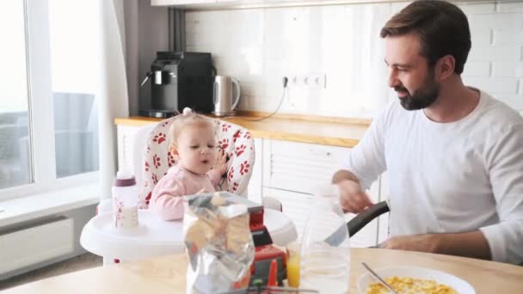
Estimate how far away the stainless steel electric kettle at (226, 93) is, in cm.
346.1
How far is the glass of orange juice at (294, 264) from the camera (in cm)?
105.6
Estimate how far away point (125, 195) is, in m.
1.555
